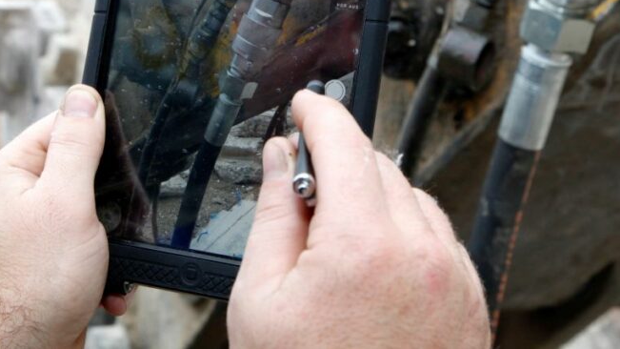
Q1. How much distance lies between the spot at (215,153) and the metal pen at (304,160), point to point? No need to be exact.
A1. My estimate is 10 centimeters.

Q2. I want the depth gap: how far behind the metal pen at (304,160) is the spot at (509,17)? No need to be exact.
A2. Roughly 32 centimeters farther from the camera.

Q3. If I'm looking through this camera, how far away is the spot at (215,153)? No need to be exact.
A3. Somewhere near 83 centimeters.

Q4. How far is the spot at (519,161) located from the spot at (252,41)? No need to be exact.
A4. Approximately 26 centimeters.

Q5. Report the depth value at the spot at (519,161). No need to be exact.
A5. The spot at (519,161) sits about 101 centimeters away.

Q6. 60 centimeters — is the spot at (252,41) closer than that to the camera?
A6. No.

